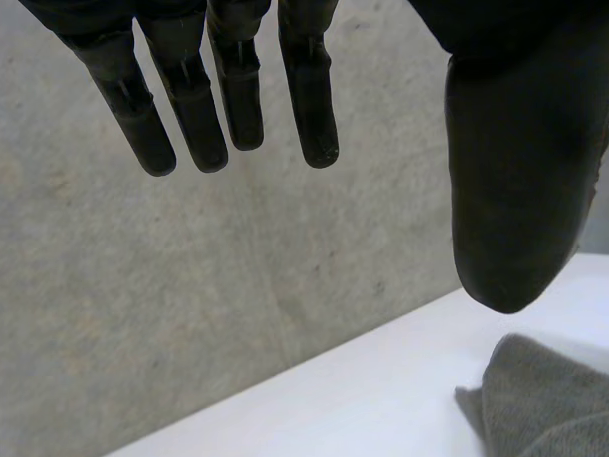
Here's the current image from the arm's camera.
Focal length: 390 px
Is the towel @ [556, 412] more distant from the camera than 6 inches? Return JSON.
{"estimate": true}

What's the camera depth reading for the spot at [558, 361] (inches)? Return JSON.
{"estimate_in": 15}

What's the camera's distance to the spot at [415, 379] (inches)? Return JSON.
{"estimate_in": 22}

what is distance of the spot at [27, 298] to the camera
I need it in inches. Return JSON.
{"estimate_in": 21}

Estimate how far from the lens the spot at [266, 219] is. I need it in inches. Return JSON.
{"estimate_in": 27}

